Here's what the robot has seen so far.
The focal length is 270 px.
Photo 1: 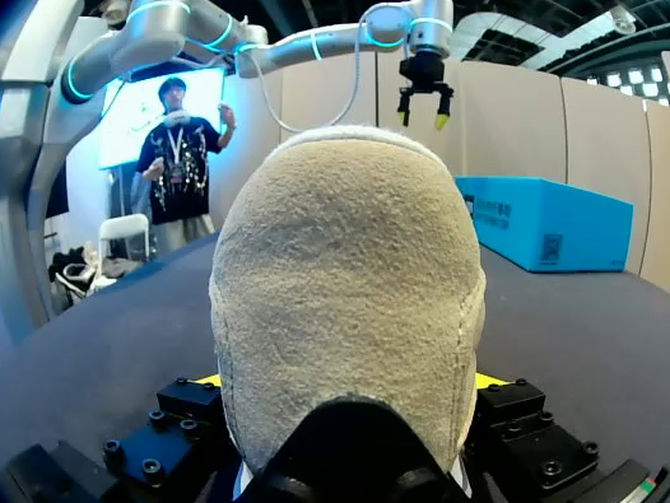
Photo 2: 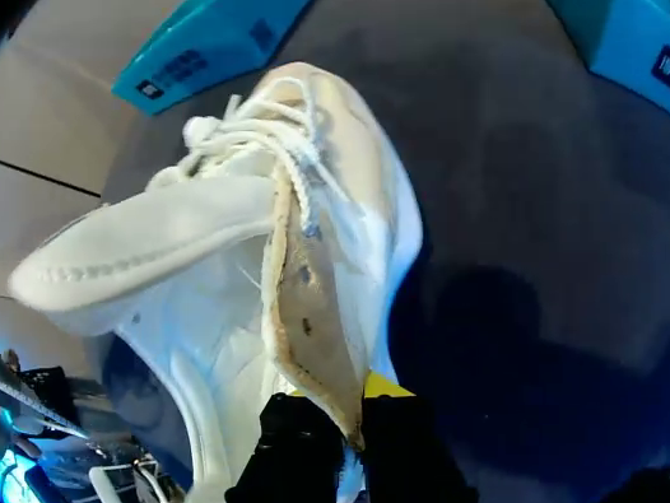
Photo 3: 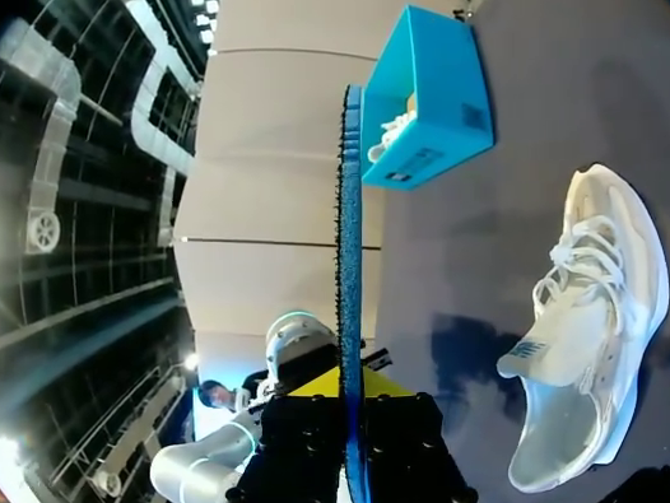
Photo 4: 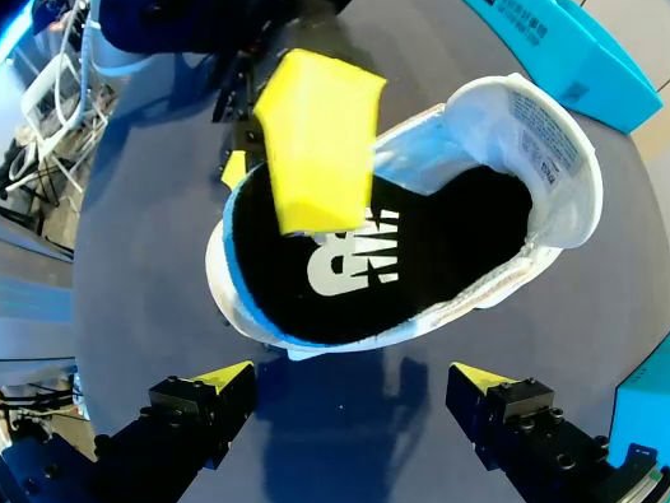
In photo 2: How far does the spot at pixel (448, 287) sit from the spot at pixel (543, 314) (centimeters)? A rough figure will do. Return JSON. {"result_cm": 7}
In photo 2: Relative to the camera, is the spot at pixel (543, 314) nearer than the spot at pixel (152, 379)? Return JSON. {"result": true}
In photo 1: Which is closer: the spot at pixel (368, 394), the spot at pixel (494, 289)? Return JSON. {"result": "spot at pixel (368, 394)"}
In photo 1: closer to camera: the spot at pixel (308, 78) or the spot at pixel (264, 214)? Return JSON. {"result": "spot at pixel (264, 214)"}
